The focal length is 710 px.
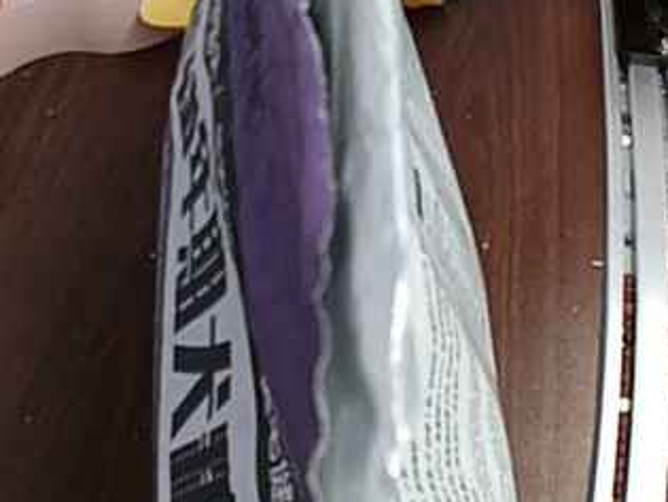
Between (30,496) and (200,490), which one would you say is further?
(30,496)

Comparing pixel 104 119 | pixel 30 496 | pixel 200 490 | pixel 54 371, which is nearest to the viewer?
pixel 200 490

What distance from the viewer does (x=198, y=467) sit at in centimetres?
13.7

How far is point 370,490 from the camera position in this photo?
0.077 meters

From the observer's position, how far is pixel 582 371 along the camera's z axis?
37.6 centimetres

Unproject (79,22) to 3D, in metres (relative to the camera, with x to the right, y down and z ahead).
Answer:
(-0.203, -0.179, 0.522)

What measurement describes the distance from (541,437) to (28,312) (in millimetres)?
318

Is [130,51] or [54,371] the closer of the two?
[54,371]

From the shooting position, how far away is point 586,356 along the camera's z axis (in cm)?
37.9

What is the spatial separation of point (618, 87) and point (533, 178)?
0.105 metres

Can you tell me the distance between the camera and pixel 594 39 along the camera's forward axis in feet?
1.625

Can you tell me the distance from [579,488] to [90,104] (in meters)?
0.427

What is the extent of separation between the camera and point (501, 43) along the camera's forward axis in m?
0.501

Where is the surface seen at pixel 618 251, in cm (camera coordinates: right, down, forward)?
(17.1, 0.2, 40.8)

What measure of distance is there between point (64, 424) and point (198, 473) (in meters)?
0.292

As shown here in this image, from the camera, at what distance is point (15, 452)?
0.384 m

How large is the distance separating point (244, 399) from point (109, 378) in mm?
302

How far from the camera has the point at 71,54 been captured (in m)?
0.548

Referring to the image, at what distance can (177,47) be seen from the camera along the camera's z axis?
546mm

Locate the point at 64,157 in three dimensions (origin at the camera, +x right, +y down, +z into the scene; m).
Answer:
(-0.196, -0.065, 0.492)

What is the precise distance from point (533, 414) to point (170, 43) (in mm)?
386

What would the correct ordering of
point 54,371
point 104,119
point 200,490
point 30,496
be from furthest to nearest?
point 104,119, point 54,371, point 30,496, point 200,490

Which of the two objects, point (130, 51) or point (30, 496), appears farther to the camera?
point (130, 51)
